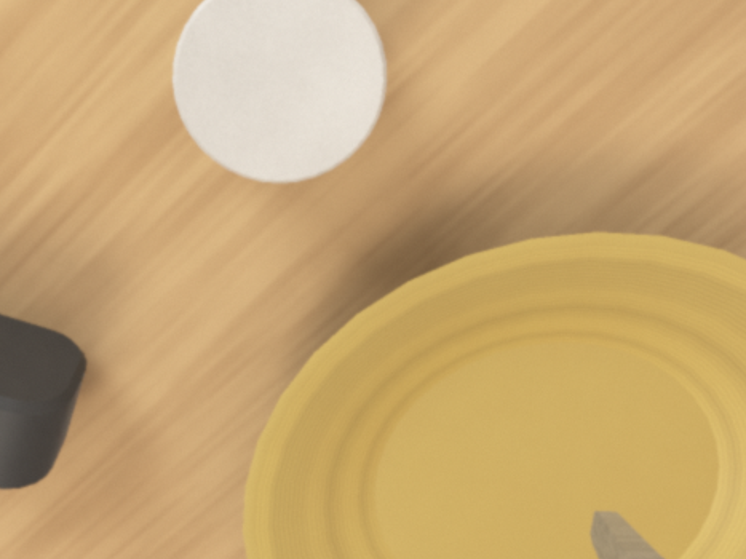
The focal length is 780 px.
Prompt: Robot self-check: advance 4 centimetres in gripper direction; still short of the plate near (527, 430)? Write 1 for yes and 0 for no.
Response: 1

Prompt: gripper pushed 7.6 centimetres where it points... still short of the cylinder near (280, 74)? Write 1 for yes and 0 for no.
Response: 0

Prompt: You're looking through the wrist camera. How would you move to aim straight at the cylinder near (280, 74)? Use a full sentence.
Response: Aligning the claw with the cylinder near (280, 74) in the gripper's frame takes 0.0 centimetres right and 5.8 centimetres up.

